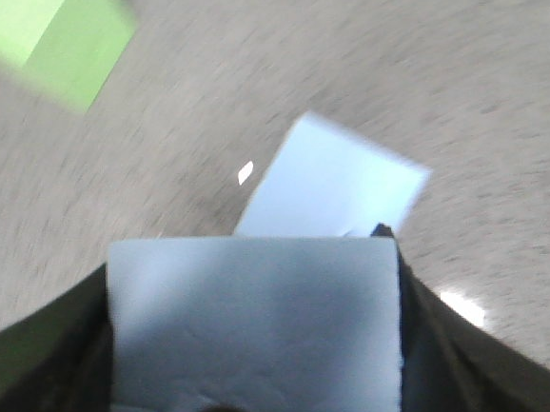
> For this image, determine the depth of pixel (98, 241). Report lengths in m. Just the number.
0.269
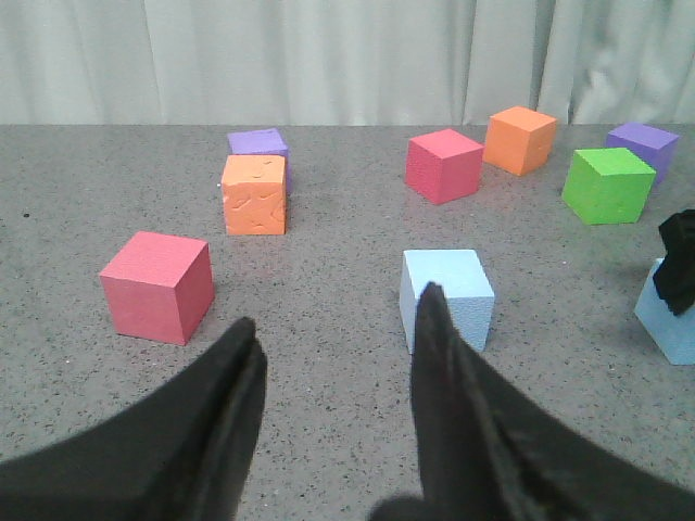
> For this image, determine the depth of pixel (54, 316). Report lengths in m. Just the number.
0.446
